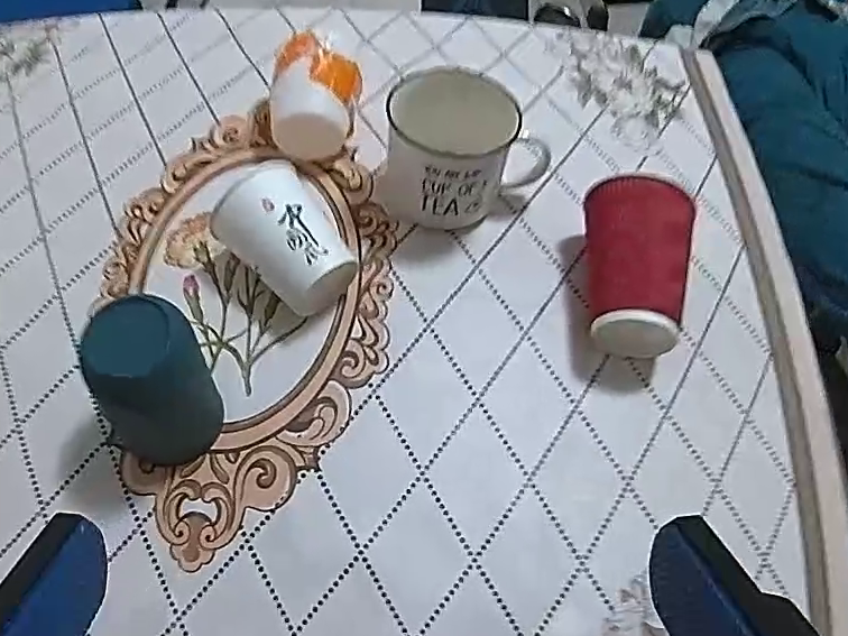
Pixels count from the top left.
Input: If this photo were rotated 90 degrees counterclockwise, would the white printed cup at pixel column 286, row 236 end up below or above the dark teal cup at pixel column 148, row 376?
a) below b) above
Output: b) above
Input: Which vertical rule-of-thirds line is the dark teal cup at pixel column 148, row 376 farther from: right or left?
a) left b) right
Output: b) right
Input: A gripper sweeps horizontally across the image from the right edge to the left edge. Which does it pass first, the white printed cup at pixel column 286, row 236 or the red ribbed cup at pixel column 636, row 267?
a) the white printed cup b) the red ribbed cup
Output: b) the red ribbed cup
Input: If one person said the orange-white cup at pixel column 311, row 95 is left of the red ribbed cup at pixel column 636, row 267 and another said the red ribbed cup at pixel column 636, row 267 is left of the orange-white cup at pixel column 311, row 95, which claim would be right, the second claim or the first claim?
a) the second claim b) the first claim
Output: b) the first claim
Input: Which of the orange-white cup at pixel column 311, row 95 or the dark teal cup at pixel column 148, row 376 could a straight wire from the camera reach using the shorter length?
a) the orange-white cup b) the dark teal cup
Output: b) the dark teal cup
